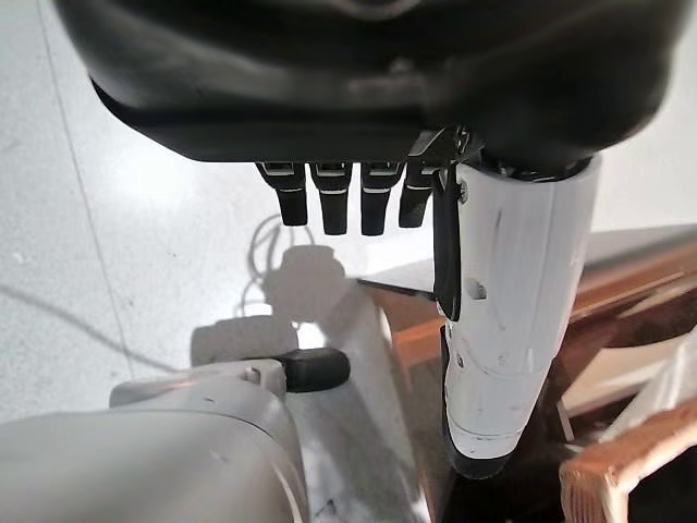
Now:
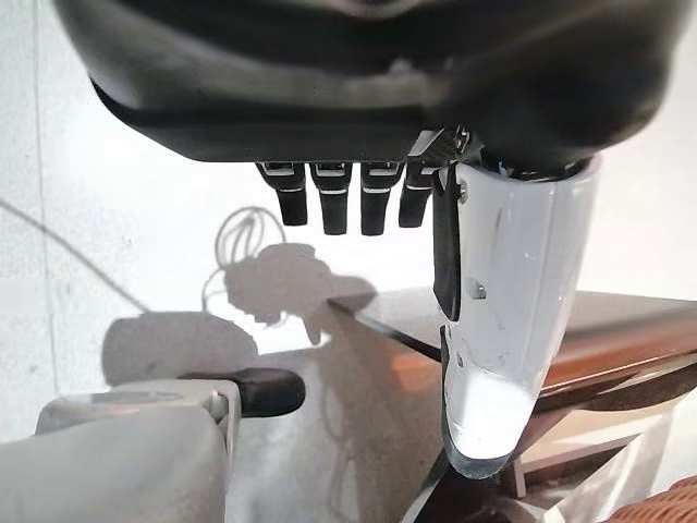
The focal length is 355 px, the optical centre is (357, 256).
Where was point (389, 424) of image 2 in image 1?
[432, 384]
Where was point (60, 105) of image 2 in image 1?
[91, 141]
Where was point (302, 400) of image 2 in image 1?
[348, 372]
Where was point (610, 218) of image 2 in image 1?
[624, 157]
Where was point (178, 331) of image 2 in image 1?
[229, 326]
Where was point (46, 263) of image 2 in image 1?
[107, 283]
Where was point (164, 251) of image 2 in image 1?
[205, 257]
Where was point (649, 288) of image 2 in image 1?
[674, 220]
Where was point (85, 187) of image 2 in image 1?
[127, 212]
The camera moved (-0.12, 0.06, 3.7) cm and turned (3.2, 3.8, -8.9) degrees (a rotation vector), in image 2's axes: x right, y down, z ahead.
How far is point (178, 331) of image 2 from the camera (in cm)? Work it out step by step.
Same point in image 1: (229, 326)
Lens distortion: small
Without the rotation = (229, 326) rotated by (-3.2, -3.8, 8.9) degrees = (189, 326)
Disparity in x = 189 - 178 = 11 px
Pixels from centre = 189 - 357 = -168 px
Depth = (focal length * move right - pixels from centre * move ahead) / disparity = (355 * (-0.12) - (-168) * 3.7) / 11 = (-42.6 - (-621.6)) / 11 = 579 / 11 = 52.6 cm
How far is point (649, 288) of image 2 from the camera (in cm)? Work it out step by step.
Same point in image 1: (674, 220)
Lens distortion: small
Without the rotation = (674, 220) rotated by (-3.2, -3.8, 8.9) degrees = (634, 286)
Disparity in x = 634 - 649 = -15 px
Pixels from centre = 634 - 357 = 277 px
Depth = (focal length * move right - pixels from centre * move ahead) / disparity = (355 * (-0.12) - 277 * 3.7) / (-15) = (-42.6 - 1024.9) / (-15) = -1067.5 / (-15) = 71.2 cm
